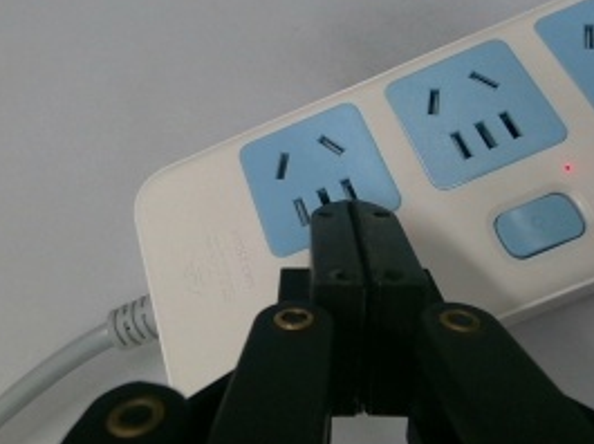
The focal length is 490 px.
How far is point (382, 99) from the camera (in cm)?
12.7
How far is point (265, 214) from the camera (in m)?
0.122
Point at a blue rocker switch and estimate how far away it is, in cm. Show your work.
Position in the image: (539, 225)
Edges: (501, 240), (576, 210)
Size in the image = √((576 − 501)² + (240 − 210)²) = 81 px
Physical size ≈ 1.8 cm
Distance from the camera = focal length × physical size ÷ size in the image = 490 × 1.8 ÷ 81 = 10.9 cm
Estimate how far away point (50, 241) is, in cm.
17.0
